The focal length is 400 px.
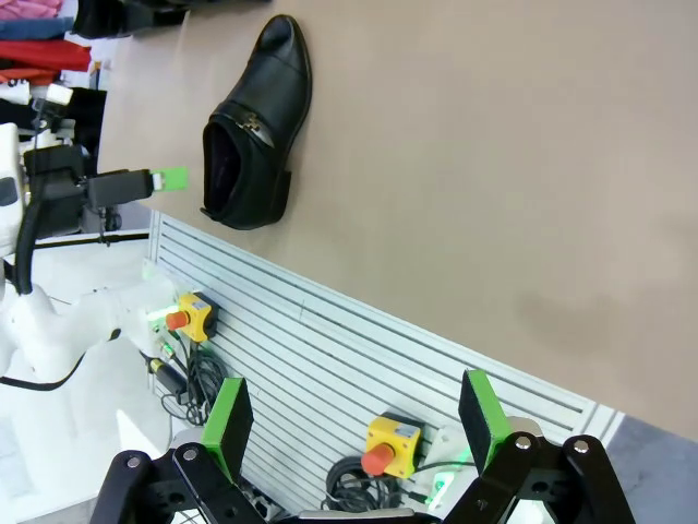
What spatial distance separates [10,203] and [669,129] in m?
0.575

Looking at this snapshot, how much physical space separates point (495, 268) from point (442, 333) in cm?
8.9

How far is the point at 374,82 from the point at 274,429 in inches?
26.74

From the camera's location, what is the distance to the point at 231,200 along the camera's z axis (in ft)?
1.393

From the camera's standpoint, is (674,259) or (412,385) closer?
(674,259)

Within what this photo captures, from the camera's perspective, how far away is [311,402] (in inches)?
27.67

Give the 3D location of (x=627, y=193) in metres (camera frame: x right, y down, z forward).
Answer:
(0.244, -0.066, 0.281)

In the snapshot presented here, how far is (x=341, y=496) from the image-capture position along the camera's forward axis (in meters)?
0.646

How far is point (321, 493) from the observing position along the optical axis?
28.52 inches

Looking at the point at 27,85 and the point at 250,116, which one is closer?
the point at 250,116

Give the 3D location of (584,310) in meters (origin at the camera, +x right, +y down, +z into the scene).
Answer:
(0.216, 0.038, 0.317)

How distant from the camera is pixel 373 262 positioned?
43.2 centimetres

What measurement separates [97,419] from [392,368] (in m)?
1.322

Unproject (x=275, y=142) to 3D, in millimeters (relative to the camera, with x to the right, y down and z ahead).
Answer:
(-82, -143, 429)

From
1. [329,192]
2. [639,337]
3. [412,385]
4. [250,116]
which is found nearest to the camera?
[639,337]

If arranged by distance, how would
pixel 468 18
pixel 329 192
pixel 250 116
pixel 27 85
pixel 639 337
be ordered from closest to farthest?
pixel 639 337, pixel 468 18, pixel 250 116, pixel 329 192, pixel 27 85

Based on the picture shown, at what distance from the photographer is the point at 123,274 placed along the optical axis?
1088 mm

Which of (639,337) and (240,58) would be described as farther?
(240,58)

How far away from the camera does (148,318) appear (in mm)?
800

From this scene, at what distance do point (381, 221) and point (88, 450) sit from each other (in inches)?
60.80

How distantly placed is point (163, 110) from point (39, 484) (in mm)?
1480

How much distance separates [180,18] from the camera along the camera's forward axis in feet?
1.860

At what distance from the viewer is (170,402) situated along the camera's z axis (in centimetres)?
94.4
